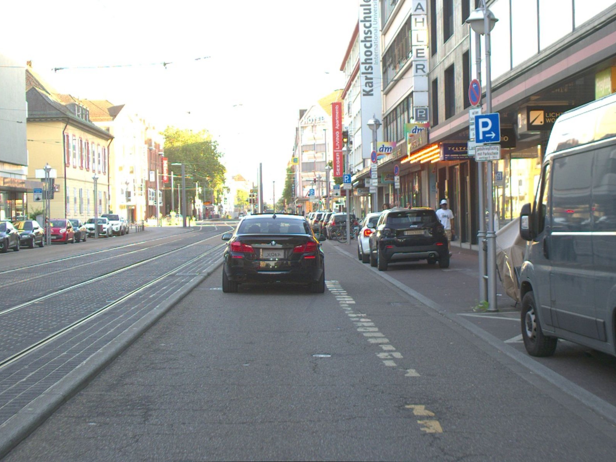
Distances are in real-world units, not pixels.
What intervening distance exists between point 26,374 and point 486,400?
13.5 feet

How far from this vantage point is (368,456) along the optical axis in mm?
8189

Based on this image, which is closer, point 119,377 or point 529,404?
point 529,404

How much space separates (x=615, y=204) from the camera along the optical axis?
1031 centimetres

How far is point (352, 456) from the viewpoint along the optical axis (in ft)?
27.1

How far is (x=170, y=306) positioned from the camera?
19694mm

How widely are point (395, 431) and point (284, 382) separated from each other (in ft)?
8.61

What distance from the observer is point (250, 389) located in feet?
36.6

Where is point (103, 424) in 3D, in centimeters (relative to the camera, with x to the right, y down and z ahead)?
(-147, 138, 946)

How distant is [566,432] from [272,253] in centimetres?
1416

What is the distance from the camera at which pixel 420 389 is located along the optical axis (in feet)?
36.4

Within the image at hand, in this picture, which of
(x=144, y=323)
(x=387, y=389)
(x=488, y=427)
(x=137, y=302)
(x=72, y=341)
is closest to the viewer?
(x=488, y=427)

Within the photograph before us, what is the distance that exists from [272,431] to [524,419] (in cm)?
191

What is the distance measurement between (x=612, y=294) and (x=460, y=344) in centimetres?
427

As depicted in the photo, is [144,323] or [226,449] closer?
[226,449]

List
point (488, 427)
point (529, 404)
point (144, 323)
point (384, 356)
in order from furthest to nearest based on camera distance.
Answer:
point (144, 323)
point (384, 356)
point (529, 404)
point (488, 427)

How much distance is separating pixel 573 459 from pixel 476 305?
12.3m

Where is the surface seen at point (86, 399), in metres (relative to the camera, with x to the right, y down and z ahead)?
(-1.80, 1.36, 10.70)

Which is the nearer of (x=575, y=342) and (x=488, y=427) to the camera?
(x=488, y=427)

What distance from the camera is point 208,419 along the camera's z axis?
9.74 m

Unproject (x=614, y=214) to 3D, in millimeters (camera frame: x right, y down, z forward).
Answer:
(2419, -131, 10452)

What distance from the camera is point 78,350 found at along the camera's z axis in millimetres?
13898

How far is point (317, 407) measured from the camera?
33.2ft
